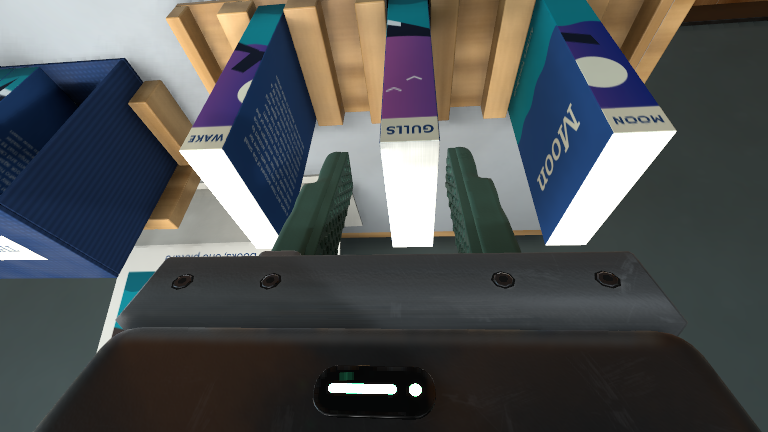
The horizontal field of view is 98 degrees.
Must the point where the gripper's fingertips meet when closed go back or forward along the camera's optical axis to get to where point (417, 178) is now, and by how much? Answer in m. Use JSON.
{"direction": "forward", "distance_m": 0.037}

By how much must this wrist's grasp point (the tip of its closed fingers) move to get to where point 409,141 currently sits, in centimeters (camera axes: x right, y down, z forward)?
(0.6, -1.6, 1.4)

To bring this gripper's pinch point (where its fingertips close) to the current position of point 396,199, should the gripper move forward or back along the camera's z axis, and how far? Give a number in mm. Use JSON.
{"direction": "forward", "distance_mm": 54}

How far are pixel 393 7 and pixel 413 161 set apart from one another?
156mm

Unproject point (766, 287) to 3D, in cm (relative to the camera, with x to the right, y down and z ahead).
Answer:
(58.8, 11.0, 51.5)

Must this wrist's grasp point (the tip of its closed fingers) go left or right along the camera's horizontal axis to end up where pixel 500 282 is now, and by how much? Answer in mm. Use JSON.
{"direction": "right", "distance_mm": 17}

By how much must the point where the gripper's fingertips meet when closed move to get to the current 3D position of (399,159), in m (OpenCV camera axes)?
(0.002, -0.008, 0.024)

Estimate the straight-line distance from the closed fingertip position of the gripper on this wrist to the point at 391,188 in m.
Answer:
0.046

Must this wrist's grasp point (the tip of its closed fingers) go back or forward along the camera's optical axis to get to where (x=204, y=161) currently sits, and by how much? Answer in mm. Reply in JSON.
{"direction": "forward", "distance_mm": 31}

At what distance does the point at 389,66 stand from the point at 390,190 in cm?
8.2

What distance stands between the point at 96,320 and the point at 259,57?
0.607 m

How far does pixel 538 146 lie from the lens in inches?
10.47

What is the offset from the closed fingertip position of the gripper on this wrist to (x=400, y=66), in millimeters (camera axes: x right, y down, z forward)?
(4, -74, 55)

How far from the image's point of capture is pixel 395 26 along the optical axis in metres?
0.247

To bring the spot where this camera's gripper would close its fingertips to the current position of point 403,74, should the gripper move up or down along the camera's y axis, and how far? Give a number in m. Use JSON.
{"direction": "up", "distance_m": 0.066}

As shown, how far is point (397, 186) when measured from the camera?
8.09 inches

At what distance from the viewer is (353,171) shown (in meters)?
0.466

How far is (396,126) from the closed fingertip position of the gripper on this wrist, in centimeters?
3.3

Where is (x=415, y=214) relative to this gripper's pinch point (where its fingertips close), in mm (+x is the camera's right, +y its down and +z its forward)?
(15, 22, 67)

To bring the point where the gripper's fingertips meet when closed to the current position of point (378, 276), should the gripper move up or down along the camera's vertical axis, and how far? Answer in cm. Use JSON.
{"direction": "down", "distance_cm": 3.6}
